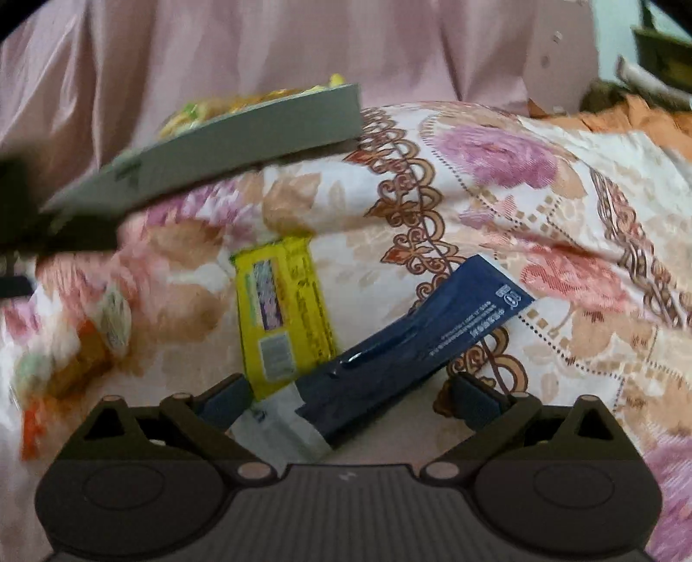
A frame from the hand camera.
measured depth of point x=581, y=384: 12.1 centimeters
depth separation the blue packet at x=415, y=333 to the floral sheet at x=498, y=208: 4.1 centimeters
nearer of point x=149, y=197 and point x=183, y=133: point x=183, y=133
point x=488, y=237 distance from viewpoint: 19.5 centimeters
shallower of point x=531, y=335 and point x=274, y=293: point x=531, y=335
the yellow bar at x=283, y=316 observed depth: 17.1 centimeters
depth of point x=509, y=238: 19.0 centimeters
